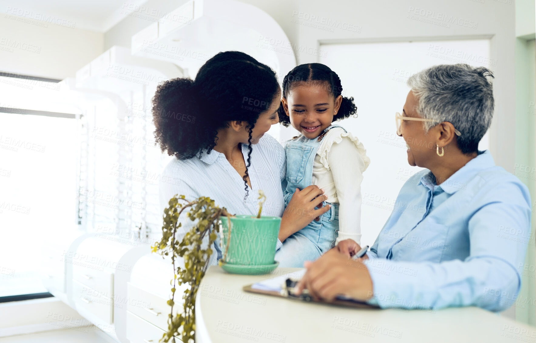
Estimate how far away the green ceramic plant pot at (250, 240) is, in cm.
96.2
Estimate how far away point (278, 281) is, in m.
0.79
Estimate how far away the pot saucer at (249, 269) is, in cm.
96.0
